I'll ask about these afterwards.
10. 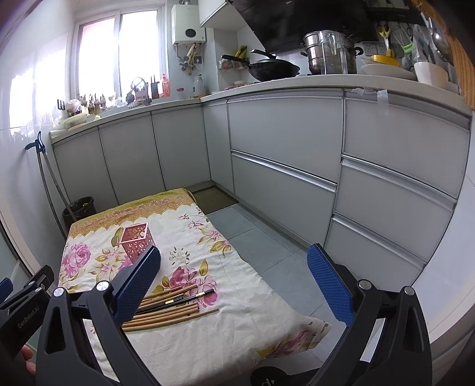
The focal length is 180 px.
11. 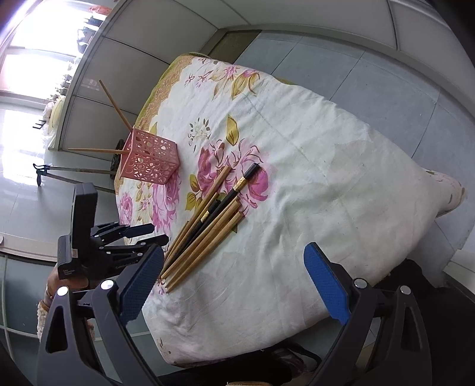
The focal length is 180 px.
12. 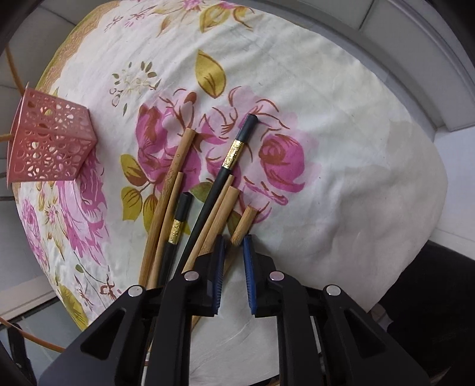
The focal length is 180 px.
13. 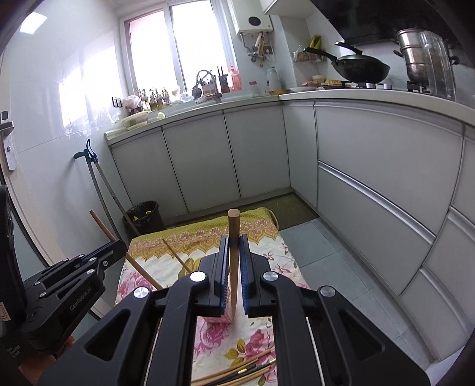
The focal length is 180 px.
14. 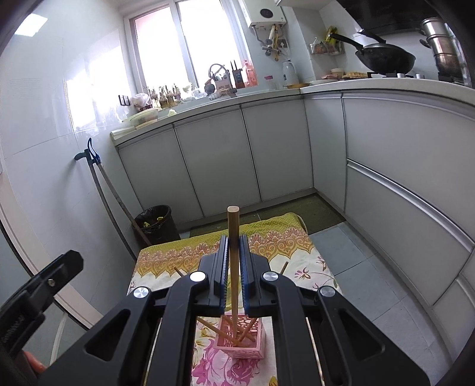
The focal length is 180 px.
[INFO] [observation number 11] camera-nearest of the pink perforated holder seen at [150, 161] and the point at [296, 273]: the point at [296, 273]
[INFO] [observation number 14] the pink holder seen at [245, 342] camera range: 26.1 centimetres
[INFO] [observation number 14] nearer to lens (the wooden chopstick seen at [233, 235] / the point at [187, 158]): the wooden chopstick seen at [233, 235]
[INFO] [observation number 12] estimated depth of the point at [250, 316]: 12.9 centimetres
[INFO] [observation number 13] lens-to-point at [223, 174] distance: 125.8 centimetres
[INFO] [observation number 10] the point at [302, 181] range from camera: 71.9 centimetres
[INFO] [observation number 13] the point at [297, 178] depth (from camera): 124.7 centimetres
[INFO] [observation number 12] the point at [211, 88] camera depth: 12.3 centimetres
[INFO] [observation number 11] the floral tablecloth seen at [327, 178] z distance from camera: 15.0 centimetres
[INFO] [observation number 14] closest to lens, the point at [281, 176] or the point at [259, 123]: the point at [259, 123]
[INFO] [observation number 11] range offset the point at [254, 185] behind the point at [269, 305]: 4.1 centimetres
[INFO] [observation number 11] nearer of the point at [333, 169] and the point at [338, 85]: the point at [333, 169]
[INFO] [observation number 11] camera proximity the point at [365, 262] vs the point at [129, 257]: the point at [365, 262]
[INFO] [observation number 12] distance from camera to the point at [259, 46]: 11.2 centimetres
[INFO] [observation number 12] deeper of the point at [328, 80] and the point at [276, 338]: the point at [276, 338]
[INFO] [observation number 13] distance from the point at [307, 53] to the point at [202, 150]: 117.0 centimetres
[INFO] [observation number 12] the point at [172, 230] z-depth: 13.1 centimetres
